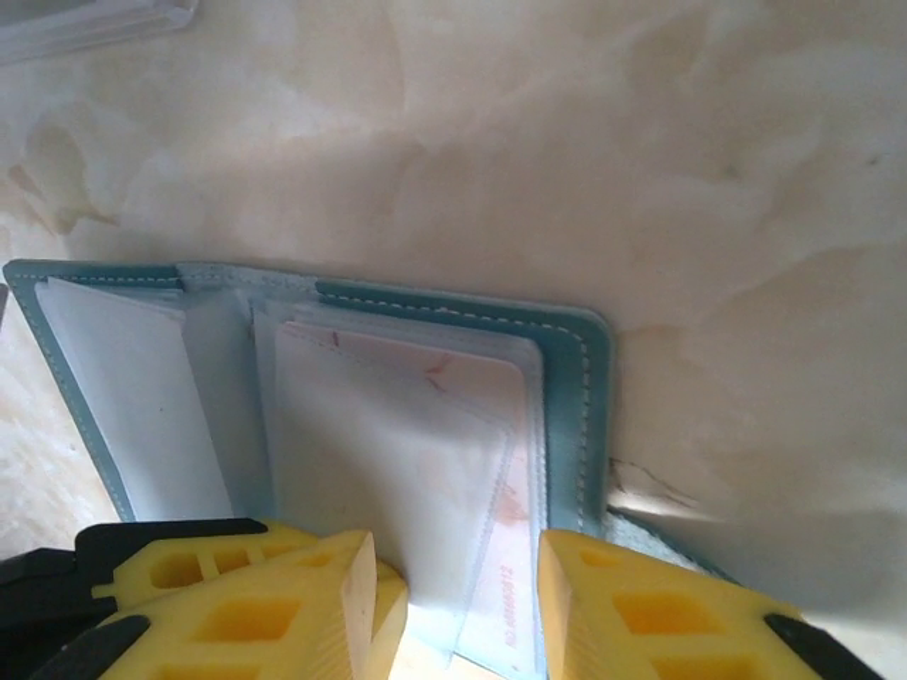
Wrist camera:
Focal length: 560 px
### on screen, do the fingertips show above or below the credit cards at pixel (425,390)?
below

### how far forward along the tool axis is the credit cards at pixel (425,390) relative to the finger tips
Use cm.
2.0

